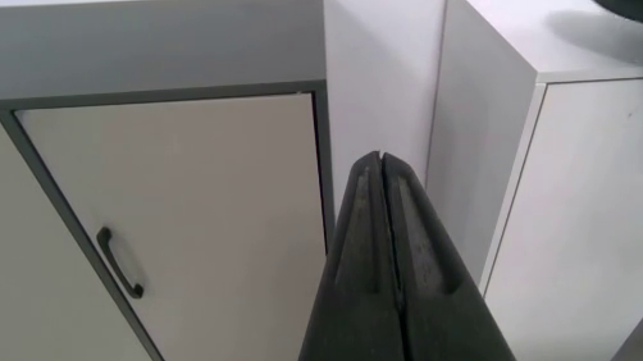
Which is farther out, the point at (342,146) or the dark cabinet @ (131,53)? The point at (342,146) is the more distant one.
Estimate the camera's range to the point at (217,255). It's roughly 51.1 cm from the lens.
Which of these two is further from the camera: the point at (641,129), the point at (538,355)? The point at (538,355) is more distant.
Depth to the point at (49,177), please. Looks like 43.0 cm.
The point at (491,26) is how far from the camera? The camera is 44.8 cm from the point at (491,26).
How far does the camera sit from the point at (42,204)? Close to 45.1 cm.
